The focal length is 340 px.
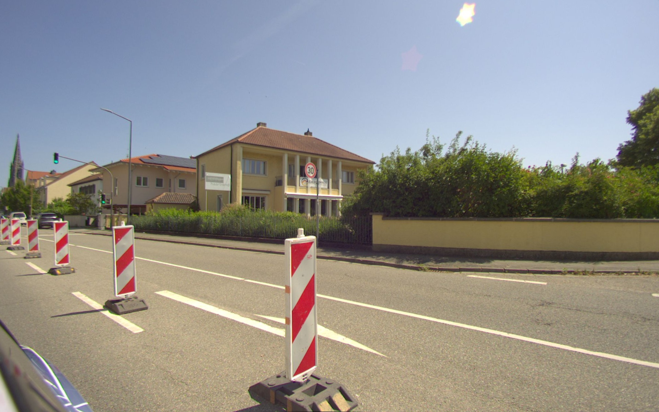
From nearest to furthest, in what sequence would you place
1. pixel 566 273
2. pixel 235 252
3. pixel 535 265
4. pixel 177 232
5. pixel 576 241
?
1. pixel 566 273
2. pixel 535 265
3. pixel 576 241
4. pixel 235 252
5. pixel 177 232

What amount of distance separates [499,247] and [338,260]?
4758mm

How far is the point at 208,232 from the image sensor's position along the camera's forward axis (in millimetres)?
19974

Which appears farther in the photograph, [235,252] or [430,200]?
[235,252]

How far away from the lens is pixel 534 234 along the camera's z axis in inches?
386

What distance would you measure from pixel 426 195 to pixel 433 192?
2.05 feet

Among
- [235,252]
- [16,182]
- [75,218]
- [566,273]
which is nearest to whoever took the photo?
[566,273]

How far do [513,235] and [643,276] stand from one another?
301cm

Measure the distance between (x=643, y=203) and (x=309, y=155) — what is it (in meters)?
23.4

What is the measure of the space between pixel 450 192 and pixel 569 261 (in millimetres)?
3606

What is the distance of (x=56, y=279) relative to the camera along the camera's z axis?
7.79 m

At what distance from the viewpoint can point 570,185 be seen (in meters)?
10.3

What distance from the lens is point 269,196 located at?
29.9 metres

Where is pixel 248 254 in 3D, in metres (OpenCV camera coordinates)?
(-2.75, 1.74, 12.44)

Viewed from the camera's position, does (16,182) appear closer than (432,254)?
No

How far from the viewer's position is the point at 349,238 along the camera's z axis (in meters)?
13.4

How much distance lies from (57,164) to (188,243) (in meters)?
19.0

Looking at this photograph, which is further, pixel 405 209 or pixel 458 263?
pixel 405 209

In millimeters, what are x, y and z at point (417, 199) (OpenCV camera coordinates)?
(3141, -174, 11603)

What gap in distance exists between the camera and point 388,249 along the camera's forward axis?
11.6 metres

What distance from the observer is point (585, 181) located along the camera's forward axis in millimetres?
10437

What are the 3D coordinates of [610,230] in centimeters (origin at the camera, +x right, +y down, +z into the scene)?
(797, 70, 953)

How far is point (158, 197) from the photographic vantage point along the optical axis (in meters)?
38.9
